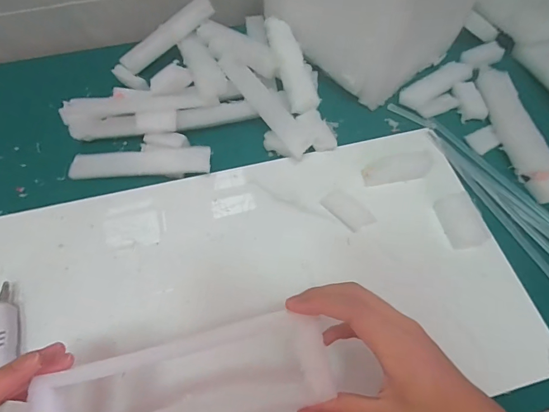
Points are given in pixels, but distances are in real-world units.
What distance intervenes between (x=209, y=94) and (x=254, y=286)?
0.789 ft

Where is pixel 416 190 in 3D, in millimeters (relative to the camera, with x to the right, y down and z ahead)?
(165, -18, 421)

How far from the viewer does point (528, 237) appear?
1.343 ft

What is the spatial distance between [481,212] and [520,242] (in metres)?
0.051

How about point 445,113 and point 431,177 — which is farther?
point 445,113

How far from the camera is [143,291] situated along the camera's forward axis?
366 millimetres

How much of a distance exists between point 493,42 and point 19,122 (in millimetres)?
681

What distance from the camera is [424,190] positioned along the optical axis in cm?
42.0

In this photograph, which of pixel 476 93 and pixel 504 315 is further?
pixel 476 93

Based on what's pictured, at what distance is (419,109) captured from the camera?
490 millimetres

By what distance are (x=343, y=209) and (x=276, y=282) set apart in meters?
0.114

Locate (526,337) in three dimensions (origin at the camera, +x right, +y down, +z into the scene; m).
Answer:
(0.243, 0.127, 0.348)

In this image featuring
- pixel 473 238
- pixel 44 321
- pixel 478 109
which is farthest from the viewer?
pixel 478 109

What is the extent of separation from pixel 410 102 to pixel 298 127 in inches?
6.92

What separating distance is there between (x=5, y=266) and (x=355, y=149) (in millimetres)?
404

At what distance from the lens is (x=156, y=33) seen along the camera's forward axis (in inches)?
20.00

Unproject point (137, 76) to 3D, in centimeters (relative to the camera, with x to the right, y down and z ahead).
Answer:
(-19.0, -17.8, 49.9)

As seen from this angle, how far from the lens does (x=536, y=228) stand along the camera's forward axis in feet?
1.358

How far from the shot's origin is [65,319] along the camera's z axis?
1.145 feet

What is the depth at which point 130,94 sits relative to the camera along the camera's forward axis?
0.446 meters

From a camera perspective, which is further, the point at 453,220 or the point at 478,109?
the point at 478,109

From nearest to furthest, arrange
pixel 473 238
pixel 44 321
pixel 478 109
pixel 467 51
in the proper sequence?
pixel 44 321 < pixel 473 238 < pixel 478 109 < pixel 467 51

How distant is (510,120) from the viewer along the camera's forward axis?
0.472 meters
